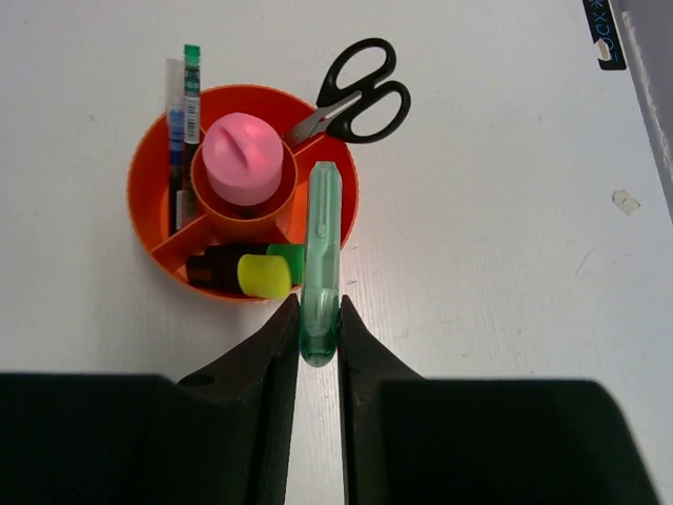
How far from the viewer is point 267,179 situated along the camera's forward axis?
0.22 m

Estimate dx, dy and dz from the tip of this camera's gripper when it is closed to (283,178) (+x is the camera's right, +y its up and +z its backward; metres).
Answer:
(-0.026, 0.066, -0.103)

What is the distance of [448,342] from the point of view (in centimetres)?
36.7

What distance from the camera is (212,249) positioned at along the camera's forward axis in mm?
275

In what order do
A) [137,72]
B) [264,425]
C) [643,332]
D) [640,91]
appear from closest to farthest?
1. [264,425]
2. [137,72]
3. [643,332]
4. [640,91]

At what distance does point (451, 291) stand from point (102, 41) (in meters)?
0.39

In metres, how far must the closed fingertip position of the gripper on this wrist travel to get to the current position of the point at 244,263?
0.12

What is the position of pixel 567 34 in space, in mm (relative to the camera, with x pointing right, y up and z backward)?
(259, 253, -458)

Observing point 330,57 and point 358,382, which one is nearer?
point 358,382

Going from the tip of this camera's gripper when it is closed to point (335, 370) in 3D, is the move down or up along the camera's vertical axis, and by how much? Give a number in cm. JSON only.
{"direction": "down", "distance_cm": 7.8}

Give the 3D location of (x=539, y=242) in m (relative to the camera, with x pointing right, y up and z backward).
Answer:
(0.199, 0.016, -0.401)

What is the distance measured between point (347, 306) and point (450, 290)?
26.6cm

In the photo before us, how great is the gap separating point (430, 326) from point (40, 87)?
40.1 cm

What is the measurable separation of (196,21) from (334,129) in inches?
8.91

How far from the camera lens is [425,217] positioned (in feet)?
1.27

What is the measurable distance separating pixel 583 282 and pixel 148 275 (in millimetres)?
401

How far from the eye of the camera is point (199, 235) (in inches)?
10.63

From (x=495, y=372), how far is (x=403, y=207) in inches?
6.75

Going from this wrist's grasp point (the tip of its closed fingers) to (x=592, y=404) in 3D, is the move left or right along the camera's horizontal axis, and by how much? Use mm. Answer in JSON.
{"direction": "right", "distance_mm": 27}

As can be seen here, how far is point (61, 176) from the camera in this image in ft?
1.12

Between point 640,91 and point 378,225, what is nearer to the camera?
point 378,225

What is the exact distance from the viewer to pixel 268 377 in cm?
7.8

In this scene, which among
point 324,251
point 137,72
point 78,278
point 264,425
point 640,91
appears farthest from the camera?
point 640,91

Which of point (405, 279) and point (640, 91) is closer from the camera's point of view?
point (405, 279)

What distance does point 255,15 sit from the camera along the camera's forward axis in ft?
1.32

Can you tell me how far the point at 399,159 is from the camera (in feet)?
1.29

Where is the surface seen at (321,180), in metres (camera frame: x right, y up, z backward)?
(-0.006, 0.031, -0.161)
